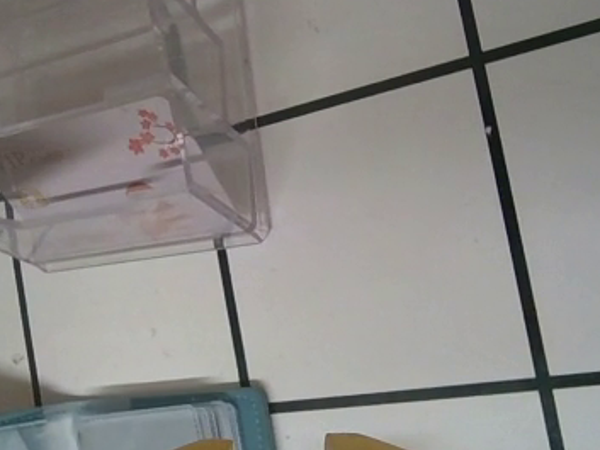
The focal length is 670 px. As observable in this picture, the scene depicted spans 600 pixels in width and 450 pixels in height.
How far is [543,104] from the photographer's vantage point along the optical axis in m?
0.203

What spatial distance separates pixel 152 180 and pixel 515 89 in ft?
0.392

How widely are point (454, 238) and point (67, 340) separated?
0.161m

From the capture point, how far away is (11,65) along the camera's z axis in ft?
0.922

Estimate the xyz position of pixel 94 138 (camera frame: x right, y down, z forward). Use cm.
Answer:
(-6.7, -2.8, 21.6)

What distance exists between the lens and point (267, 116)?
0.775 ft

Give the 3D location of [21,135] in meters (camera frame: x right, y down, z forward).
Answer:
(-0.094, -0.030, 0.221)

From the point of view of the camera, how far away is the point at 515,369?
0.206 metres

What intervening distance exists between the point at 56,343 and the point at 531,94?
0.204 meters

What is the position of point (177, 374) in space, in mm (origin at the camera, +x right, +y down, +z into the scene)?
(-46, 57, 252)

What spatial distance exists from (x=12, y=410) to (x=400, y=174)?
194 mm

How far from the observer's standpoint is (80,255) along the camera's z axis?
26.4 cm

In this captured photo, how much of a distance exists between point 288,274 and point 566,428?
9.9 centimetres

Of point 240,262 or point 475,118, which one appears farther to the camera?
point 240,262

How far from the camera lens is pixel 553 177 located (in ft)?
0.663

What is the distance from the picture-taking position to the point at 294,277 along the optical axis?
0.765 ft

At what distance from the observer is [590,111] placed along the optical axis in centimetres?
19.8

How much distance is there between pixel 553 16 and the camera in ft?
0.660

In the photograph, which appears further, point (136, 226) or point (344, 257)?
point (136, 226)

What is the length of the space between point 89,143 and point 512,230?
137 millimetres
